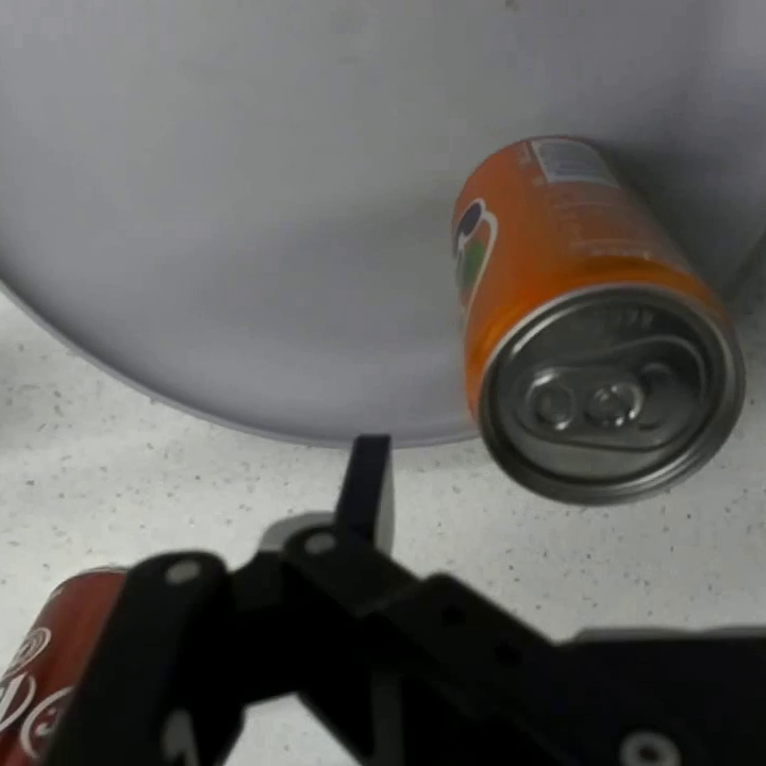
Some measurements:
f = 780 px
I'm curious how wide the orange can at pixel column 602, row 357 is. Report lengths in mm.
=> That'd be about 49 mm.
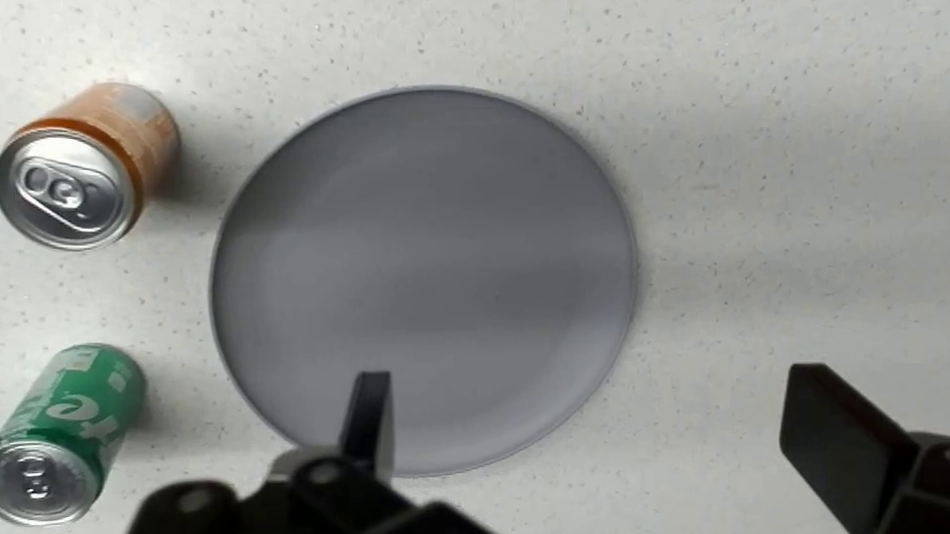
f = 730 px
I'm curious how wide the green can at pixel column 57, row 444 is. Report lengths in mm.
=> That'd be about 57 mm.
